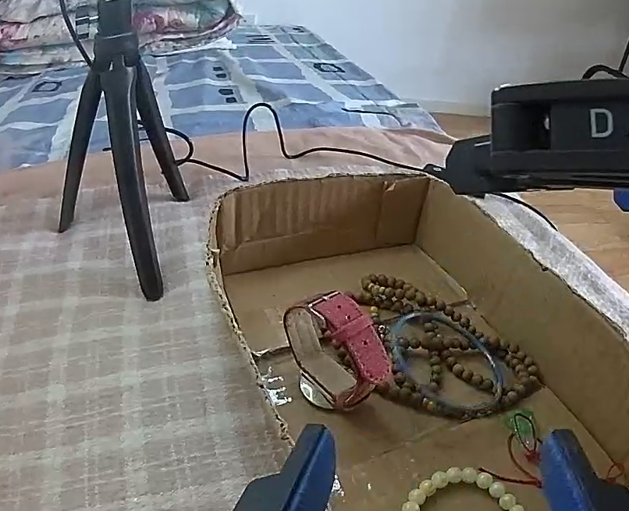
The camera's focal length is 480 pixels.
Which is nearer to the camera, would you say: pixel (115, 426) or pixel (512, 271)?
pixel (115, 426)
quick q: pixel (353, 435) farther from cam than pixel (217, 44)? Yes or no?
No
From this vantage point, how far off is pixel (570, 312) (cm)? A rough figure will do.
24
